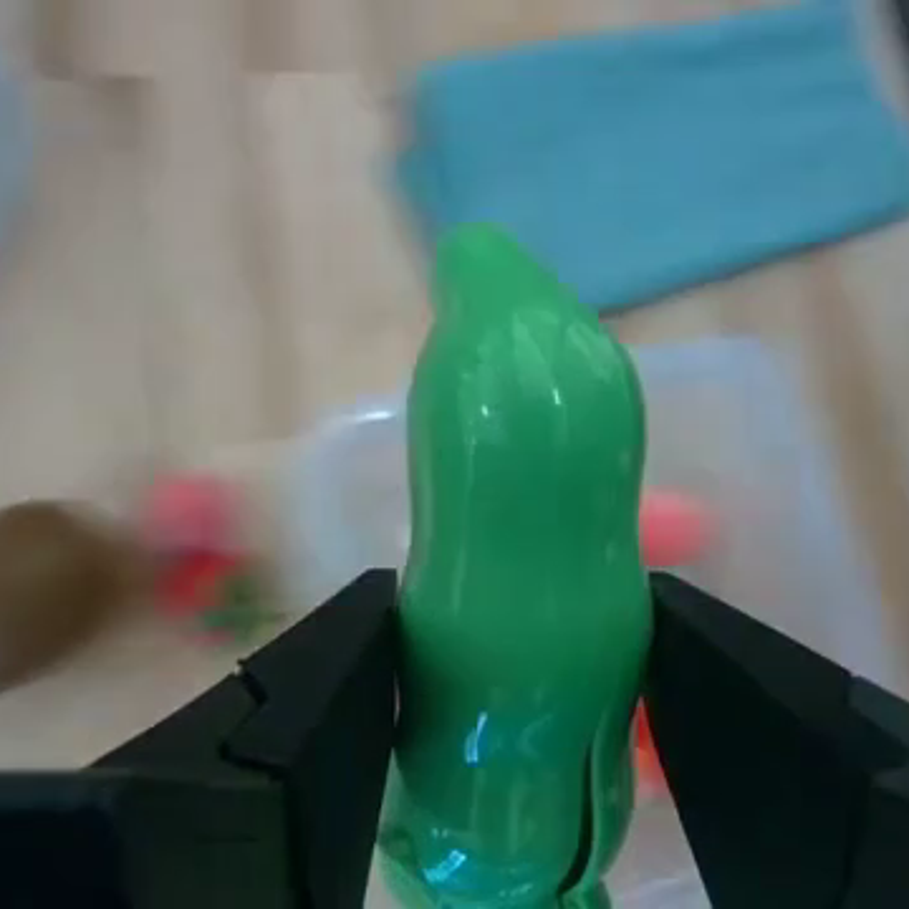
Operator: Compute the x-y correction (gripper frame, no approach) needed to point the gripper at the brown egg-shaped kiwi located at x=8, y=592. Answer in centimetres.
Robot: 14.1 cm to the left; 6.4 cm down
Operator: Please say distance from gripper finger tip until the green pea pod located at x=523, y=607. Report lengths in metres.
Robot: around 0.023 m
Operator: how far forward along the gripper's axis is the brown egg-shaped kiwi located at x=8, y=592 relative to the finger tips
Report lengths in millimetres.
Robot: around 119 mm
